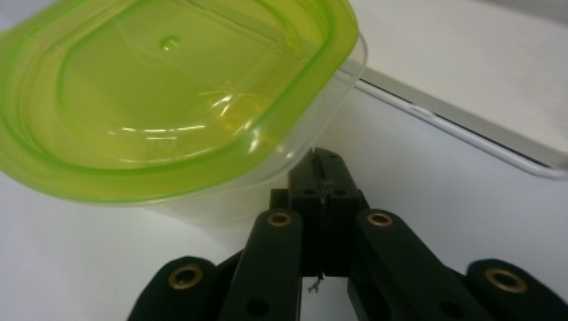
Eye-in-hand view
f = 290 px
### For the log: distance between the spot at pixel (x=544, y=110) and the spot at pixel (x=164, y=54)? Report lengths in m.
Around 0.188 m, point to point.

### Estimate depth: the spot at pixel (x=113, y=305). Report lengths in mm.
Approximately 107 mm.

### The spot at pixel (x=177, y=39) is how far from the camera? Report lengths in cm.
17.5 cm.

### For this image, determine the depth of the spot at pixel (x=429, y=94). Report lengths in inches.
Close to 5.0 in.

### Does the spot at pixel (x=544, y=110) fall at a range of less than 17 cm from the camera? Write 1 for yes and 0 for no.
1

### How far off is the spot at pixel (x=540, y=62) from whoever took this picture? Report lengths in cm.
Maybe 12.8 cm.

